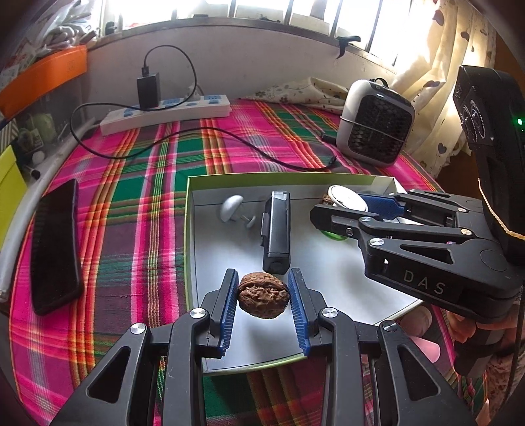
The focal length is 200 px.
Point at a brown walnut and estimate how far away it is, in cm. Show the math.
Pixel: (263, 299)
Edge pixels: (239, 284), (287, 306)
Span in the image = sqrt((287 - 239)^2 + (306 - 284)^2) = 53 px
Physical span ≈ 2.9 cm
Distance = focal length * physical span / span in the image = 200 * 2.9 / 53 = 10.9 cm
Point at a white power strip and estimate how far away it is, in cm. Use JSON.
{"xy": [164, 113], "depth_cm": 28.6}
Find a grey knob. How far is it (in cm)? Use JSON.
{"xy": [231, 207], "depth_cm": 15.8}
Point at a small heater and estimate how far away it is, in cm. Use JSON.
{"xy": [375, 123], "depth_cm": 23.7}
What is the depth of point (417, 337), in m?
0.11
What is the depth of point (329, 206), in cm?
13.3
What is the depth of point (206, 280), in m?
0.14
